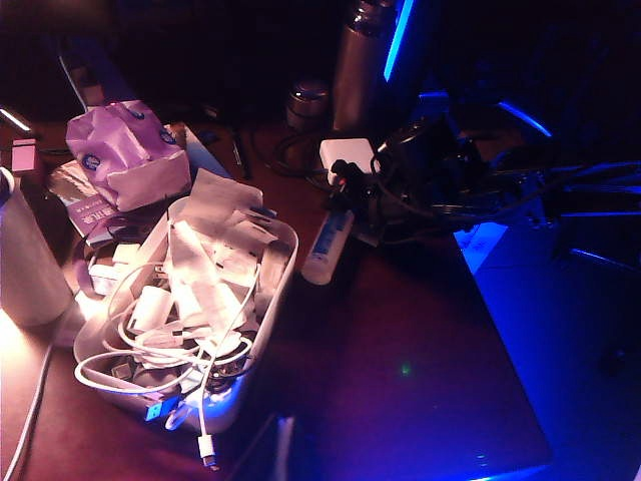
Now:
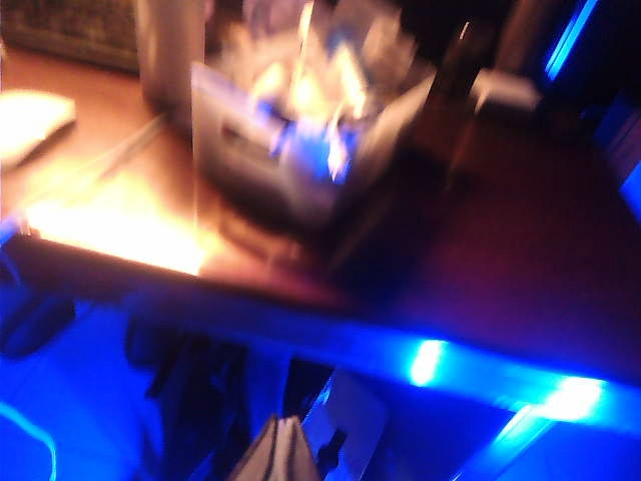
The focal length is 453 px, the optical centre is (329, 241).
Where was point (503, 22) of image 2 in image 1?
[329, 85]
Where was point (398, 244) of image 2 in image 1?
[292, 414]
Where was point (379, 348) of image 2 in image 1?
out of view
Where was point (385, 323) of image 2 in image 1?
out of view
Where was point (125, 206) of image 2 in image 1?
out of view
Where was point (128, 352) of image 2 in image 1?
hidden
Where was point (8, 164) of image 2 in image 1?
out of view
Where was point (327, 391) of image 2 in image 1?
hidden
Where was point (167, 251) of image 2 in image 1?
out of view
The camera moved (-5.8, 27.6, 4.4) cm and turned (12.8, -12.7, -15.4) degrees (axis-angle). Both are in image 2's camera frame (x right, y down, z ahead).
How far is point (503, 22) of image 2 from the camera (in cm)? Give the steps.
Same point in image 1: (329, 85)
Lens distortion: small
Without the rotation = (329, 85) rotated by (-12.8, 12.7, 15.4) degrees = (456, 207)
Parallax in y = 207 - 22 = 185 px
Pixels from centre = 207 - 241 = -34 px
Depth = (focal length * move down - pixels from centre * move ahead) / parallax = (453 * 27.6 - (-34) * 4.4) / 185 = (12502.8 - (-149.6)) / 185 = 12652.4 / 185 = 68.4 cm
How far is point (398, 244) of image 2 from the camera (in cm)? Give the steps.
Same point in image 1: (292, 414)
Lens distortion: small
Without the rotation = (292, 414) rotated by (-12.8, 12.7, 15.4) degrees = (329, 536)
Parallax in y = 536 - 244 = 292 px
Pixels from centre = 536 - 241 = 295 px
Depth = (focal length * move down - pixels from centre * move ahead) / parallax = (453 * 27.6 - 295 * 4.4) / 292 = (12502.8 - 1298) / 292 = 11204.8 / 292 = 38.4 cm
